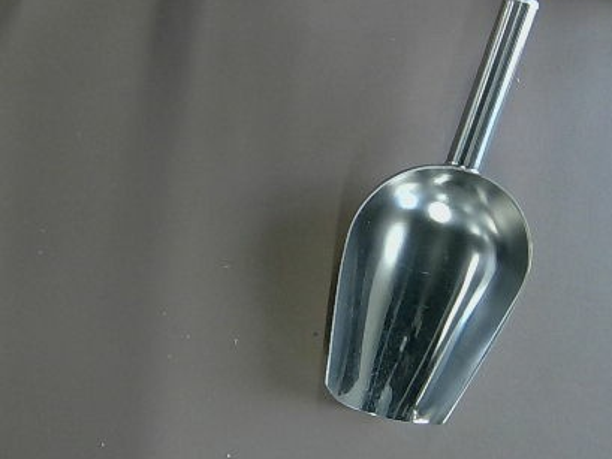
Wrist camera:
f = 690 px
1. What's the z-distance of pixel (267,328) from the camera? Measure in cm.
roughly 40 cm
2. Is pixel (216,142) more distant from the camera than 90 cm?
no
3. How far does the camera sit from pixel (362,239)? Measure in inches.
roughly 15 in
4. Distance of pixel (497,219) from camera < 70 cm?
yes
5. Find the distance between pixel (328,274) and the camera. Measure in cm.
roughly 40 cm
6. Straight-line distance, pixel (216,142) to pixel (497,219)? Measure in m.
roughly 0.16 m
